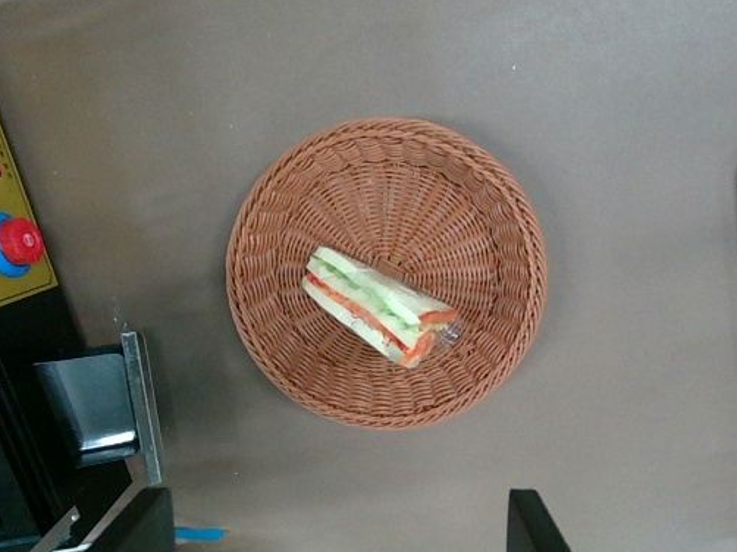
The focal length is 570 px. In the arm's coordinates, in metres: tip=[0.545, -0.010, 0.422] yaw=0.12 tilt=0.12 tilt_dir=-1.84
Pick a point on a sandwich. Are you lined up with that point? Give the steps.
Sandwich: pixel (379, 304)
Where the gripper would land: (390, 255)
Offset right in the image ≈ -0.006 m
Offset up in the image ≈ -0.028 m
Image right, in the arm's axes = (cos(yaw), sin(yaw)) = (cos(0.12), sin(0.12)) = (0.993, 0.120)
Image up, in the arm's axes = (-sin(yaw), cos(yaw)) = (-0.120, 0.993)
Move = offset right × image right + offset up × image up = -0.006 × (0.993, 0.120) + (-0.028) × (-0.120, 0.993) = (-0.003, -0.029) m
Target = tip + move = (0.545, -0.010) + (-0.003, -0.029) = (0.542, -0.039) m
Distance to move = √((-0.003)² + (-0.029)²) = 0.029 m
Lined up (within 0.02 m)? 0.029 ≥ 0.02, so no
